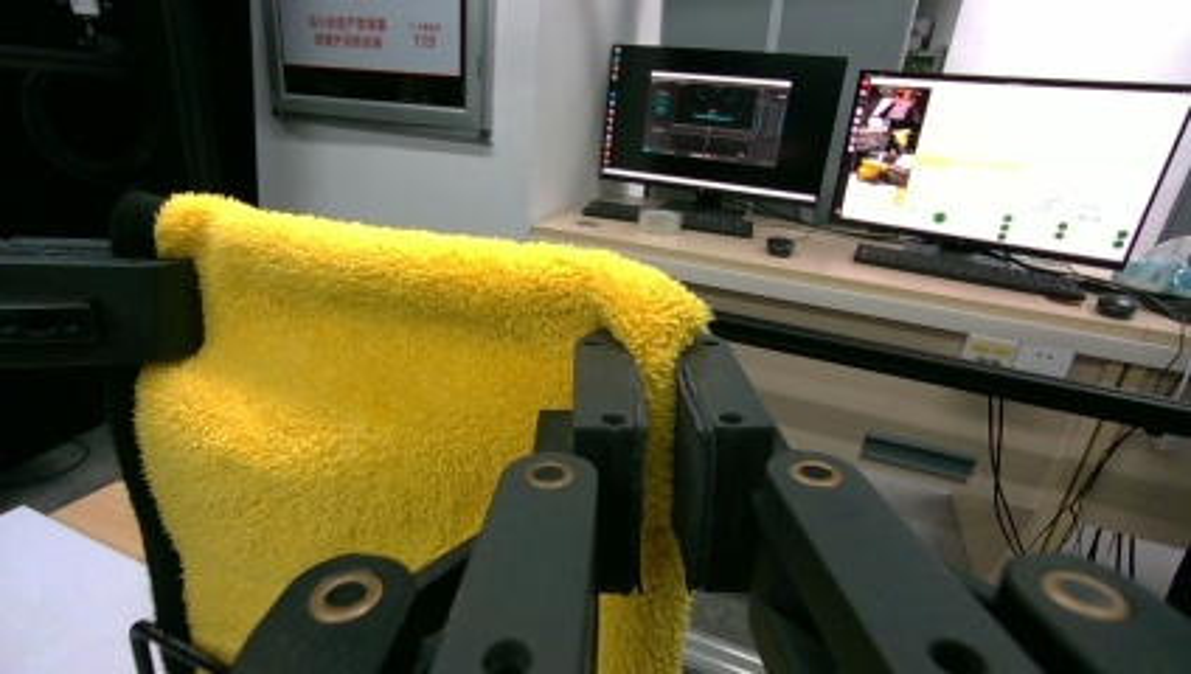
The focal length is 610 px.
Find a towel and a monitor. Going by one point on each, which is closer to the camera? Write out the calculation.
Towel: pixel (332, 431), depth ≈ 12.8 cm
Monitor: pixel (717, 113), depth ≈ 159.6 cm
Compare the depths: 12.8 < 159.6
Answer: towel
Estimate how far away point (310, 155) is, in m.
1.567
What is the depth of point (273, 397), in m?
0.134
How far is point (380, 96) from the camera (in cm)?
144.5
